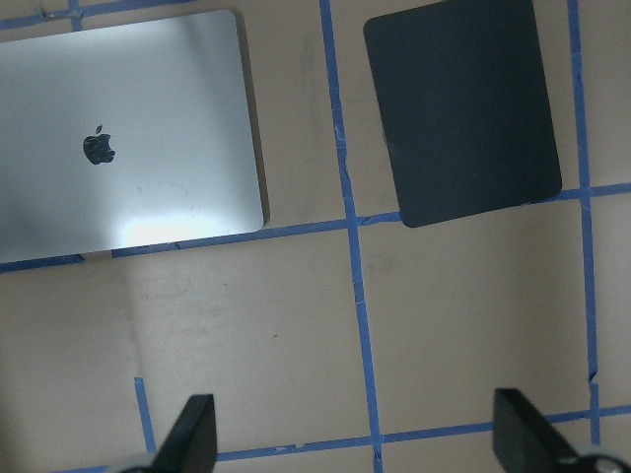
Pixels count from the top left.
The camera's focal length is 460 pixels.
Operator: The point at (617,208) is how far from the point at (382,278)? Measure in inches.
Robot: 9.8 in.
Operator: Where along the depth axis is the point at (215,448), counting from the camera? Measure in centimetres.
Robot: 14.7 cm.
